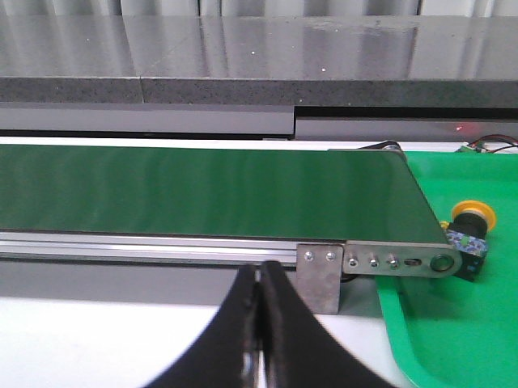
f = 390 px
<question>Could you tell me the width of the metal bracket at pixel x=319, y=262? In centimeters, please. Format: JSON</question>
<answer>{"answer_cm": 3.3}</answer>
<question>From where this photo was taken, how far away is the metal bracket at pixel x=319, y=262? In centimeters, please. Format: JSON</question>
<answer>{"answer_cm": 29.4}</answer>
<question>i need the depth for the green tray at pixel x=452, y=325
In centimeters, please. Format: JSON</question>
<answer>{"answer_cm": 30.4}</answer>
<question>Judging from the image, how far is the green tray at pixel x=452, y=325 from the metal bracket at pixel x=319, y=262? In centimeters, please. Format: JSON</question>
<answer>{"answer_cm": 11.4}</answer>
